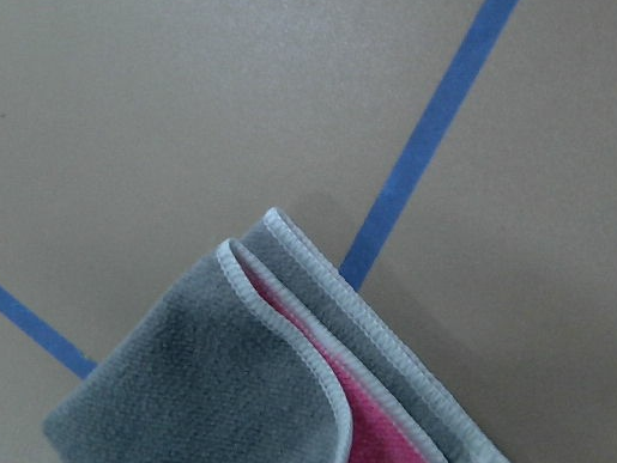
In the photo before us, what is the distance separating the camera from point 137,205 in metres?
0.233

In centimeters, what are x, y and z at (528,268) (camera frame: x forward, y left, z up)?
(18.1, -7.1, -1.2)

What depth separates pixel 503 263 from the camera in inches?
7.21

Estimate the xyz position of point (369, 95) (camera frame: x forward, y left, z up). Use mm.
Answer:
(202, -22, 50)

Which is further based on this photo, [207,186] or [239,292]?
[207,186]

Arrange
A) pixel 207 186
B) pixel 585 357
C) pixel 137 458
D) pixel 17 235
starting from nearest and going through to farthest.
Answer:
1. pixel 585 357
2. pixel 137 458
3. pixel 207 186
4. pixel 17 235

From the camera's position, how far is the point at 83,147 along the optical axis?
245 millimetres

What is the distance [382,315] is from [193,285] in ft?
0.224

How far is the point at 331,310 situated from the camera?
0.193 meters

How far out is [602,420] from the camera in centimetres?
17.1

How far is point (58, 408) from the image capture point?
0.682ft

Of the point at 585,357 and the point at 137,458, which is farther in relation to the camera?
the point at 137,458

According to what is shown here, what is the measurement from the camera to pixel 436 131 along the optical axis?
19.3 cm

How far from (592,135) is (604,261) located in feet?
0.130

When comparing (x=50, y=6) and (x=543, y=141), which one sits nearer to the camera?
(x=543, y=141)

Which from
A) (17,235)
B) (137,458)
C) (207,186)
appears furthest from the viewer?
(17,235)

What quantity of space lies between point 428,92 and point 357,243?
5.8 cm

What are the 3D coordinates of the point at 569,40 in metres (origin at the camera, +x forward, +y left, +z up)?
(0.182, -0.084, 0.062)

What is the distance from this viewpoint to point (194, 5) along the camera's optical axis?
231 millimetres

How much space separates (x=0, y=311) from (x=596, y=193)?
25.2 centimetres

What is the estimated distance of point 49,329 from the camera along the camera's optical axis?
24.4cm

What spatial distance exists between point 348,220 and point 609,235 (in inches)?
3.28

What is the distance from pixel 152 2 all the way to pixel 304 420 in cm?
18.4
